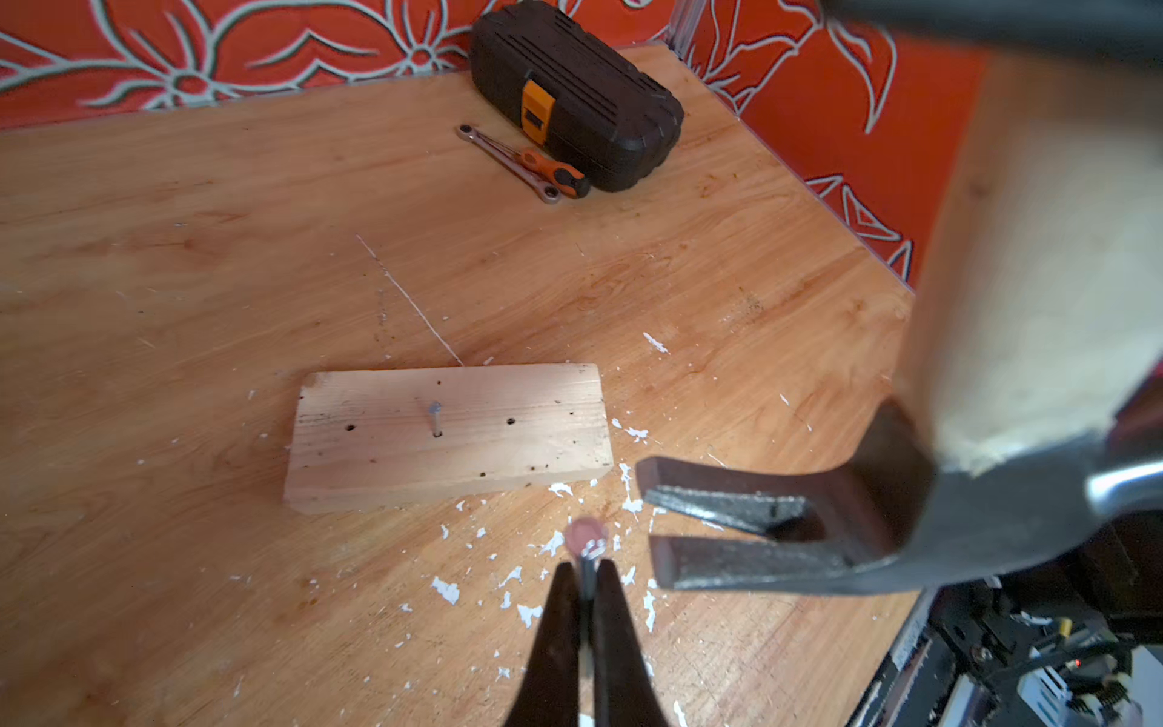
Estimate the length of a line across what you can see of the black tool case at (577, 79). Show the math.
Physical span ≈ 15.2 cm
Edges: (533, 140), (604, 43)
Span in the image = √((604 − 533)² + (140 − 43)²) = 120 px
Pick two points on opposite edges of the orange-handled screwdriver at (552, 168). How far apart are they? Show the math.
Physical span ≈ 8.5 cm
Edges: (526, 150), (587, 193)
Span in the image = √((587 − 526)² + (193 − 150)²) = 75 px
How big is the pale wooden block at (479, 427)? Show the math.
Physical span ≈ 20.2 cm
Edges: (291, 445), (605, 416)
Span in the image = √((605 − 291)² + (445 − 416)²) = 315 px
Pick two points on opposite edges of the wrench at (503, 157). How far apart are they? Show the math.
Physical span ≈ 14.3 cm
Edges: (461, 125), (558, 200)
Span in the image = √((558 − 461)² + (200 − 125)²) = 123 px
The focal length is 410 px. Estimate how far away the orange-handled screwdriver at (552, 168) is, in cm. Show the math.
Depth = focal length × physical span / span in the image = 410 × 8.5 / 75 = 46.5 cm
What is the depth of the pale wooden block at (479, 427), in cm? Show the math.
Depth = focal length × physical span / span in the image = 410 × 20.2 / 315 = 26.3 cm
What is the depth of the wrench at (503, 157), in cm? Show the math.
Depth = focal length × physical span / span in the image = 410 × 14.3 / 123 = 47.7 cm
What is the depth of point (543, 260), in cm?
41.7
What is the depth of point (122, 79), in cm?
35.1
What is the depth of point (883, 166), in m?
0.593
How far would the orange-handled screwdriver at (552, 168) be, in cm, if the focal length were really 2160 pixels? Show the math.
Depth = focal length × physical span / span in the image = 2160 × 8.5 / 75 = 244.8 cm
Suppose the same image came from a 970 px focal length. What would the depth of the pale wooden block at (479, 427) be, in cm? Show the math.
Depth = focal length × physical span / span in the image = 970 × 20.2 / 315 = 62.2 cm
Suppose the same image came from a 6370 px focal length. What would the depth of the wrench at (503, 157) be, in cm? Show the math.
Depth = focal length × physical span / span in the image = 6370 × 14.3 / 123 = 740.6 cm
